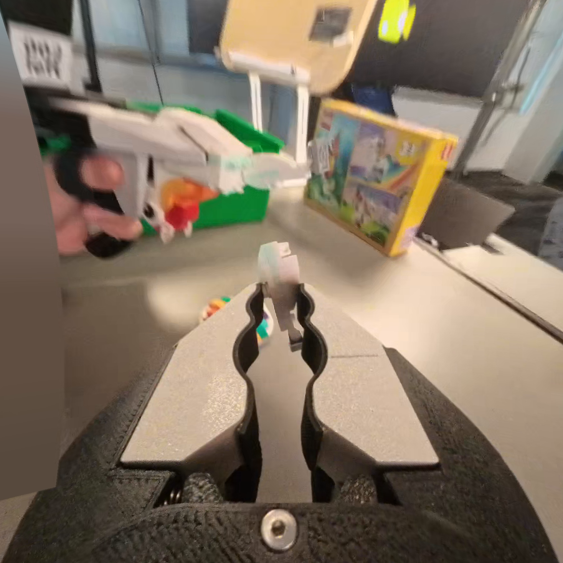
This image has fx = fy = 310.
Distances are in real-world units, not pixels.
**Question:** Report the point-to-point distance between the spot at pixel x=554, y=172 and the spot at pixel x=220, y=234.
**Answer:** 5.90 metres

**Question:** Where along the depth axis is the spot at pixel x=531, y=81, counting from the camera?
**Answer:** 4.05 metres

**Question:** Could you tell me how far apart the spot at pixel x=531, y=81 and the spot at pixel x=446, y=99 really are?
**Answer:** 1.34 metres

**Question:** Tell me how far into the scene the spot at pixel x=529, y=65 sits, measured from the camera.
**Answer:** 3.91 metres

**Question:** Can you tell me whether the spot at pixel x=554, y=172 or the spot at pixel x=220, y=234 is closer to the camera?
**Answer:** the spot at pixel x=220, y=234

**Question:** Which sits closer to the camera, the spot at pixel x=438, y=393 or the spot at pixel x=373, y=2, in this frame?
**Answer:** the spot at pixel x=438, y=393

**Question:** Camera-to-spot at pixel x=446, y=99 range?
**Answer:** 3.66 metres

